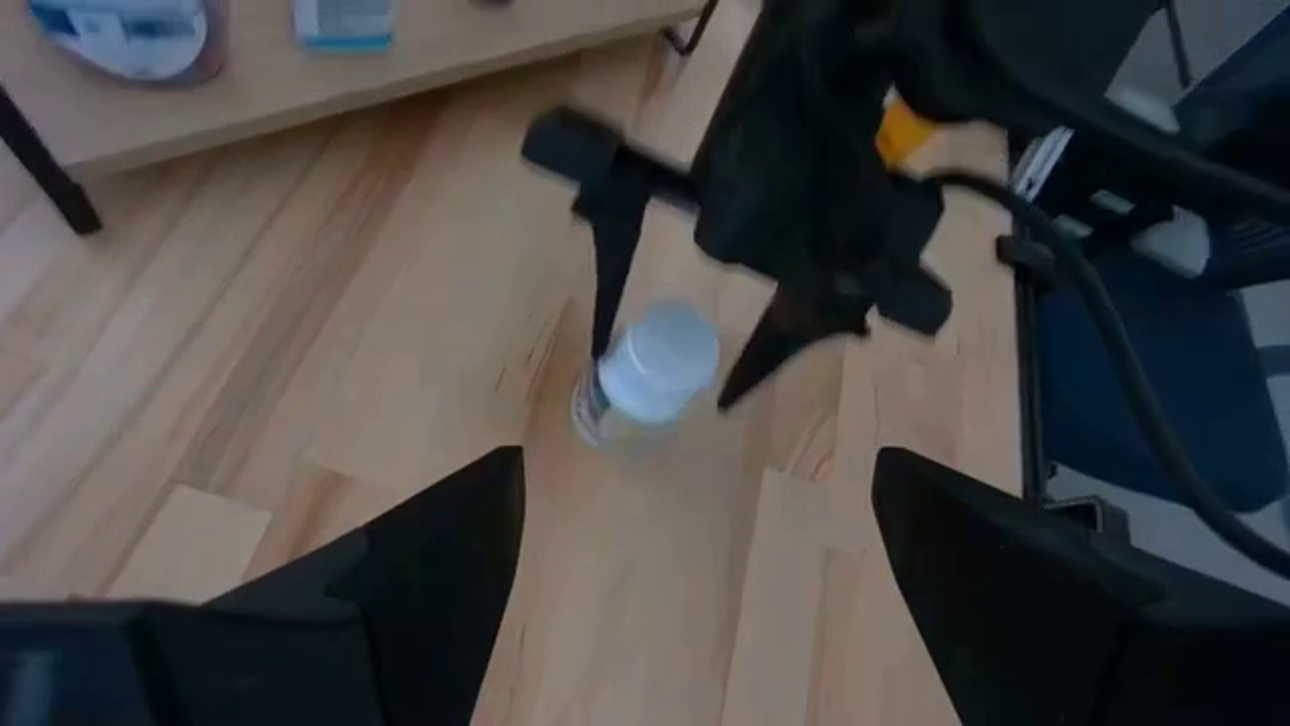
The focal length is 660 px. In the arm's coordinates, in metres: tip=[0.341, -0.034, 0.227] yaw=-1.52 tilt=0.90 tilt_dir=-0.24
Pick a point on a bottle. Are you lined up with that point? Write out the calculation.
Bottle: at (650, 374)
Where the gripper would land if lowered straight down: (503, 634)
Gap right in the picture ~ 0.037 m
Gap up in the picture ~ 0.094 m
Picture right, in the arm's axes = (cos(yaw), sin(yaw)) = (cos(-1.52), sin(-1.52)) = (0.051, -0.999)
Picture up, in the arm's axes = (-sin(yaw), cos(yaw)) = (0.999, 0.051)
Move = gap right * picture right + gap up * picture up = 0.037 * (0.051, -0.999) + 0.094 * (0.999, 0.051) = (0.096, -0.032) m
Target = tip + move = (0.341, -0.034) + (0.096, -0.032) = (0.437, -0.066) m
Length of the move = sqrt(0.096**2 + (-0.032)**2) = 0.101 m
Lined up (within 0.02 m)? 0.101 >= 0.02, so no
